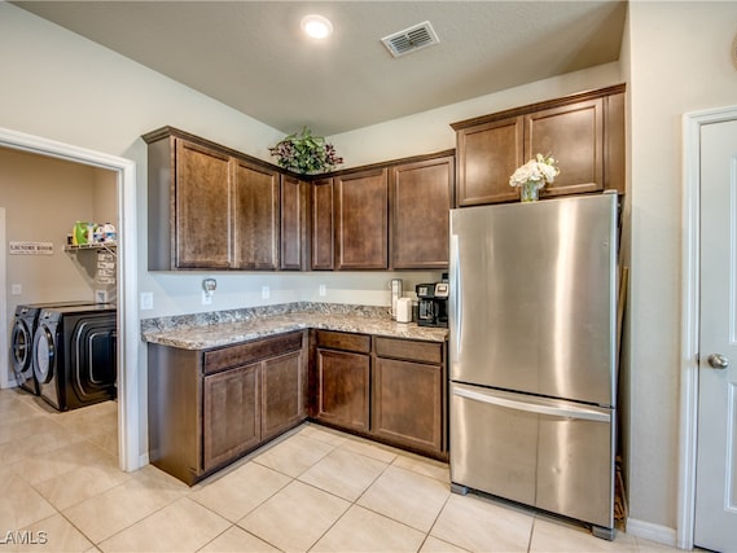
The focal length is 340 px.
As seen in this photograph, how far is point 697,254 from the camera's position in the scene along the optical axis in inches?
63.7

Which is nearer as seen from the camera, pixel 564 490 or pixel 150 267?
pixel 564 490

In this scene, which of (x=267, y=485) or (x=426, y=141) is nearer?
(x=267, y=485)

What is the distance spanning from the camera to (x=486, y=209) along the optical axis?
1.96 meters

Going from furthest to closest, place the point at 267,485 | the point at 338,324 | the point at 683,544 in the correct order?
1. the point at 338,324
2. the point at 267,485
3. the point at 683,544

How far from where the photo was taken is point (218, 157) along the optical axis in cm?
253

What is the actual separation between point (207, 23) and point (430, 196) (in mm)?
1810

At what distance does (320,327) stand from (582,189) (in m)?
2.10

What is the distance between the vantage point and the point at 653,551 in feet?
5.41

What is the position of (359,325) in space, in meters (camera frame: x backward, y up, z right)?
(-2.74, -0.39, -0.07)

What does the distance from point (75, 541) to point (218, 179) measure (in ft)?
7.33

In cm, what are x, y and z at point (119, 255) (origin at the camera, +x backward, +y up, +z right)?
(-230, 14, -167)

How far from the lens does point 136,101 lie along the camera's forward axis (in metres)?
2.39

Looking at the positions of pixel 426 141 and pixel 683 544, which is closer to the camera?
pixel 683 544

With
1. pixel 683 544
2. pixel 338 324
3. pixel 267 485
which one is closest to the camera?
pixel 683 544

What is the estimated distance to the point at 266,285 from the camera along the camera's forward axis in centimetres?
338

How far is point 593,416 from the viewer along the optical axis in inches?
68.0

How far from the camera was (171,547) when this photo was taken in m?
1.69

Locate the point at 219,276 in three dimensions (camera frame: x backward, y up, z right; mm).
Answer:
(-2952, 0, -1285)

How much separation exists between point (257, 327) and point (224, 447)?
2.79 feet

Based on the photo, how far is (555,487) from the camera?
5.98 ft

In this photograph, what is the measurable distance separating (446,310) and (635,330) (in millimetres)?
1223

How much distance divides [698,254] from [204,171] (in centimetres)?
294
